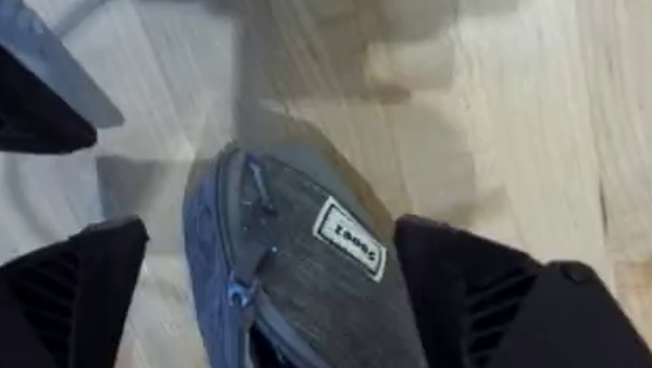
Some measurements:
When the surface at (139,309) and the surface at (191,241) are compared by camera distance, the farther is the surface at (139,309).
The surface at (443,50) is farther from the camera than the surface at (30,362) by 148 millimeters.
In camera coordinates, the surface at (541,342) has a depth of 131 millimeters.
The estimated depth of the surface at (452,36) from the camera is 263 millimeters.
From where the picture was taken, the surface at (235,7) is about 247 millimeters away.
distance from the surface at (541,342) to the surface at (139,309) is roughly 221 millimeters
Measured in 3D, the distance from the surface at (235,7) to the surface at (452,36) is 97 millimeters.
